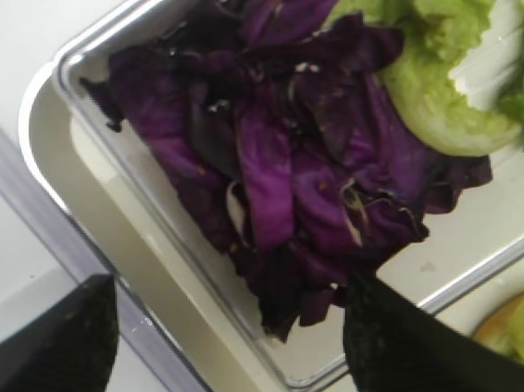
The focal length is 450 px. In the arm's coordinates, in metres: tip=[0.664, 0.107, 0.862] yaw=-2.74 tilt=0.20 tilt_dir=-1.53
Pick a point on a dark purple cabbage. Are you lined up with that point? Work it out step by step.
Dark purple cabbage: at (253, 101)
Where the gripper would land: (220, 251)
Error right in the picture ≈ 0.011 m
Error up in the picture ≈ 0.054 m
Picture right, in the arm's axes = (cos(yaw), sin(yaw)) = (cos(-2.74), sin(-2.74)) = (-0.920, -0.391)
Picture up, in the arm's axes = (-sin(yaw), cos(yaw)) = (0.391, -0.920)
Move = error right × picture right + error up × picture up = 0.011 × (-0.920, -0.391) + 0.054 × (0.391, -0.920) = (0.011, -0.054) m
Target = tip + move = (0.664, 0.107) + (0.011, -0.054) = (0.675, 0.053) m
Length of the move = √(0.011² + (-0.054)²) = 0.055 m
Lined up (within 0.02 m)? 0.055 ≥ 0.02, so no
